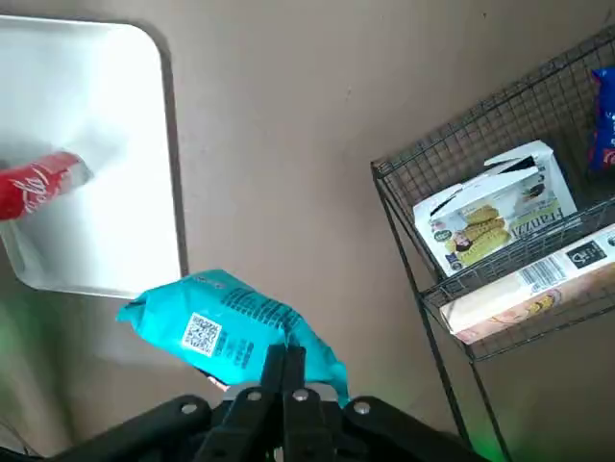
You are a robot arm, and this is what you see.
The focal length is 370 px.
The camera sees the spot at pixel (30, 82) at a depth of 46.7 centimetres.
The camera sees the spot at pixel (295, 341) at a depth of 15.2 centimetres.
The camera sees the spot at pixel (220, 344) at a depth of 15.5 centimetres.
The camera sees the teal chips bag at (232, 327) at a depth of 15.6 centimetres.
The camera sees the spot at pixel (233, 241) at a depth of 53.1 centimetres.
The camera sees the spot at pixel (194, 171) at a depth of 49.3 centimetres.
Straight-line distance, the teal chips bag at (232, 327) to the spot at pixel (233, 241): 38.3 centimetres.
